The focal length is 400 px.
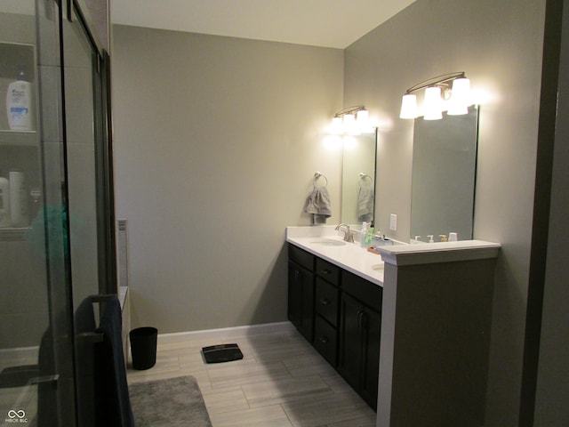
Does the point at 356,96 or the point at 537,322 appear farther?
the point at 356,96

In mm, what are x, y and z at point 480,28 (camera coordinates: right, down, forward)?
(1062, -1004, 2141)

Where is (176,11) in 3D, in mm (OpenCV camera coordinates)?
(-786, -1471, 2873)

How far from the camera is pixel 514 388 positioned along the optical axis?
1944 mm

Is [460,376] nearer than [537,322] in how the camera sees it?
No

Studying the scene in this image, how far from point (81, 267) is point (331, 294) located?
1.73m

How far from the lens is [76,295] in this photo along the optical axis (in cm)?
144

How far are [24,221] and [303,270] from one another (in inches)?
98.7

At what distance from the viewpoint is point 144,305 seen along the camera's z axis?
3354 millimetres

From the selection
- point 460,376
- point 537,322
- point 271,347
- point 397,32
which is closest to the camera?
point 537,322

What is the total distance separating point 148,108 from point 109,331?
2.22m

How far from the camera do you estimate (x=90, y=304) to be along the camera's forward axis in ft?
5.40

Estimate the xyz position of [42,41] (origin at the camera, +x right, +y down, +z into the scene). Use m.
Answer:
(-0.68, -0.49, 1.11)

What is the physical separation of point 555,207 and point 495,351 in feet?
6.45

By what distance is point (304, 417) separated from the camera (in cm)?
238

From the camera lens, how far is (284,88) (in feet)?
11.7

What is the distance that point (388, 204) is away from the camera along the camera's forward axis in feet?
9.99

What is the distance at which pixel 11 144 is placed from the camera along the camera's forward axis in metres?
0.94

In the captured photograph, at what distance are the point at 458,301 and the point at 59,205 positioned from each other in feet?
6.04

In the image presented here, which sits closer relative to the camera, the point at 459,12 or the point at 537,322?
the point at 537,322

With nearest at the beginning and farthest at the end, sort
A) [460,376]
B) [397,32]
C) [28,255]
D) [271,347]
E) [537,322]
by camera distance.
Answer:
[537,322]
[28,255]
[460,376]
[397,32]
[271,347]

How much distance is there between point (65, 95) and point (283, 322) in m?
2.92

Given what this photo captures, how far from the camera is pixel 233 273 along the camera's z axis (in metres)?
3.60
